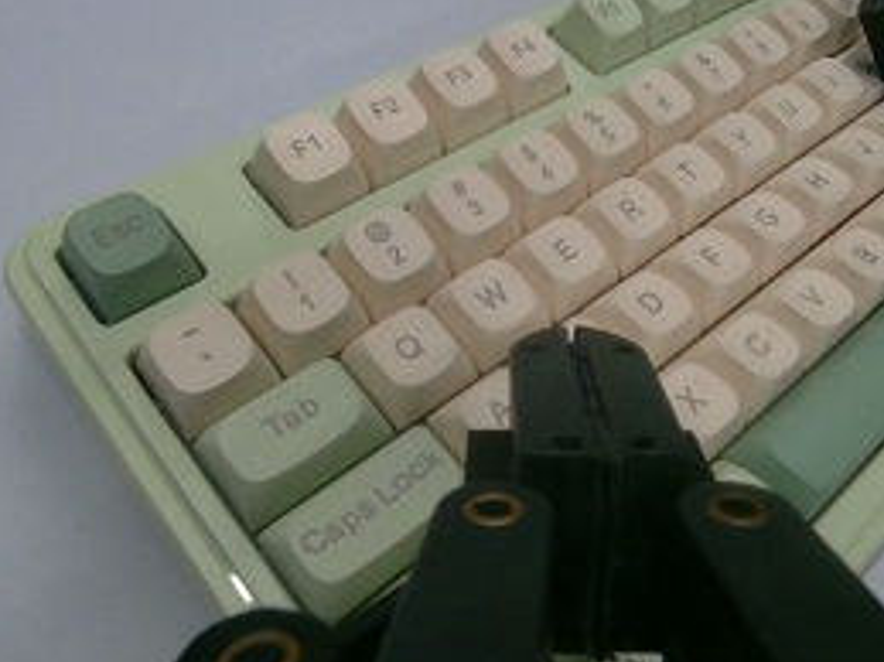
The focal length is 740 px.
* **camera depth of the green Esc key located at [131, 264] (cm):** 13
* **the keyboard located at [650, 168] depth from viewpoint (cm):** 16
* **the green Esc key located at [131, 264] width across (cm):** 2
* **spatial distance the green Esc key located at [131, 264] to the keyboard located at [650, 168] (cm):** 10
